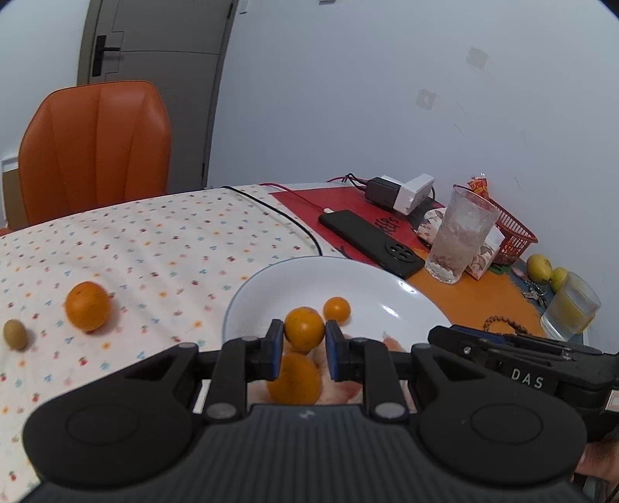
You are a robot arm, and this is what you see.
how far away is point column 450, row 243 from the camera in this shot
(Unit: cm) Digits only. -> 36.1
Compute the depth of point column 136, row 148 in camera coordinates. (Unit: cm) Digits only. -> 67.7
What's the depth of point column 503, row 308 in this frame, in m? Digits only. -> 0.374
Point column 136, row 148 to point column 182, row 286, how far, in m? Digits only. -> 0.645
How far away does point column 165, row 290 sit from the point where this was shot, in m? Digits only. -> 0.258
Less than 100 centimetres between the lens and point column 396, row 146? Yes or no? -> Yes.
